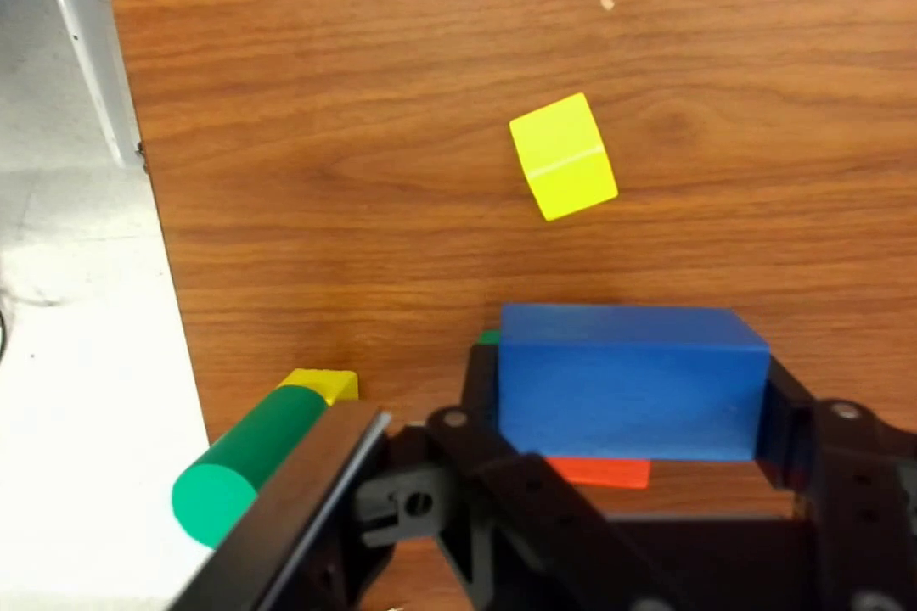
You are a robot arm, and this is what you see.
- If I tell someone to run a cable straight from the camera to one object, which needs more cable, the orange block seen at (x=603, y=473) or the blue block seen at (x=631, y=398)?
= the orange block
- Suppose one were moved onto the camera's line of sight to the other, both keeping their distances. Which of the blue block seen at (x=631, y=398) or the orange block seen at (x=603, y=473) would be blocked?
= the orange block
- Where, right or left, would the blue block seen at (x=631, y=398) be in a top-bottom flipped copy of the picture?
= right
